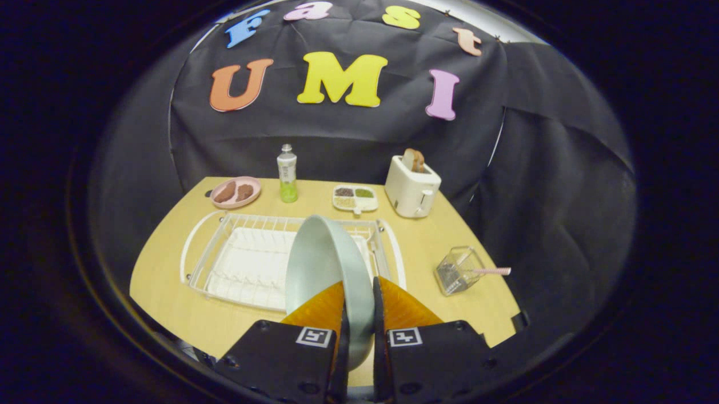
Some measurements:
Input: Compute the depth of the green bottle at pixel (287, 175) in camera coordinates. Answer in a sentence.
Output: The camera is separated from the green bottle at pixel (287, 175) by 57.2 cm.
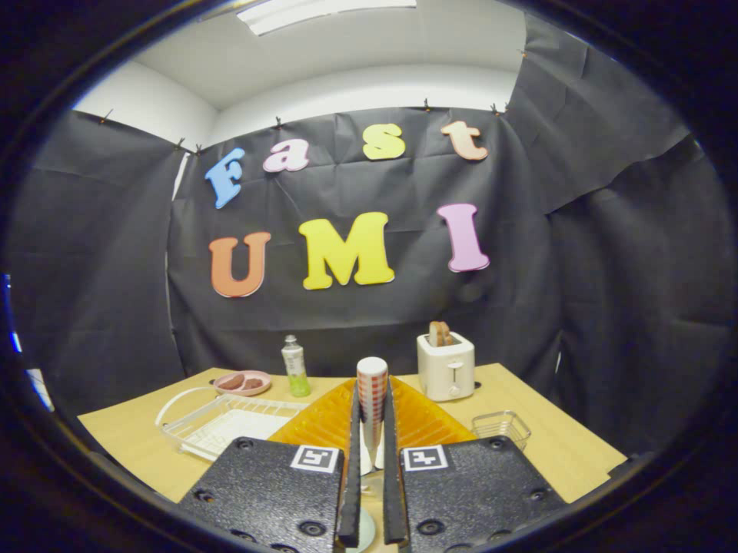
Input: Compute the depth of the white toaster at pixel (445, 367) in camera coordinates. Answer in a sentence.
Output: The camera is separated from the white toaster at pixel (445, 367) by 52.8 cm.
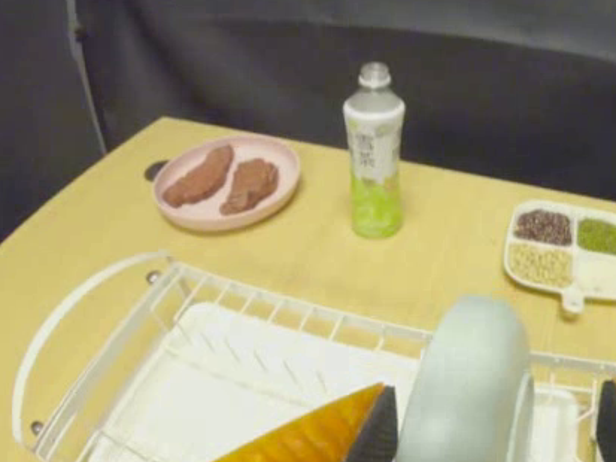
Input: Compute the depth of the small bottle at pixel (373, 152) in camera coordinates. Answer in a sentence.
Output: The camera is separated from the small bottle at pixel (373, 152) by 50.1 cm.
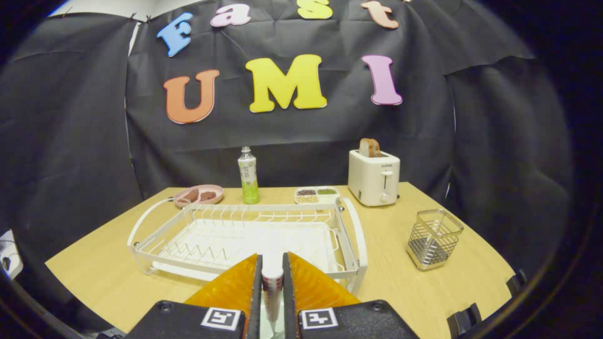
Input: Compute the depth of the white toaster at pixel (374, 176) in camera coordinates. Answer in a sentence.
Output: The camera is separated from the white toaster at pixel (374, 176) by 58.1 cm.
